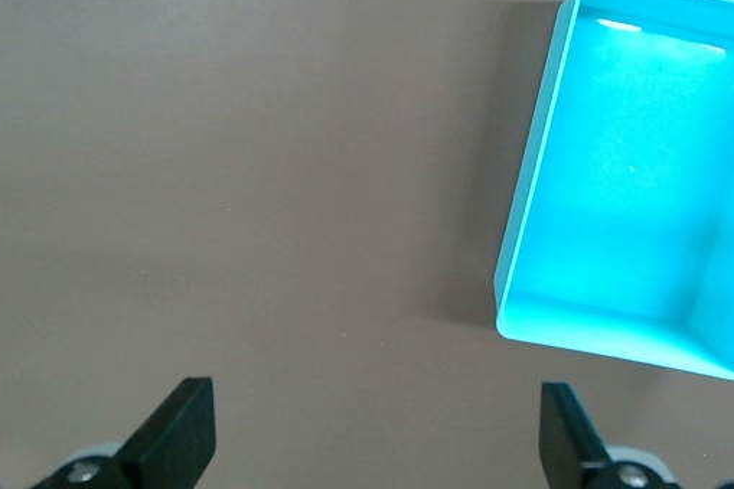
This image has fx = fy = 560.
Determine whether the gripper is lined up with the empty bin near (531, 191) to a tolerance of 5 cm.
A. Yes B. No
B.

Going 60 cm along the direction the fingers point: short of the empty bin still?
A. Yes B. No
B.

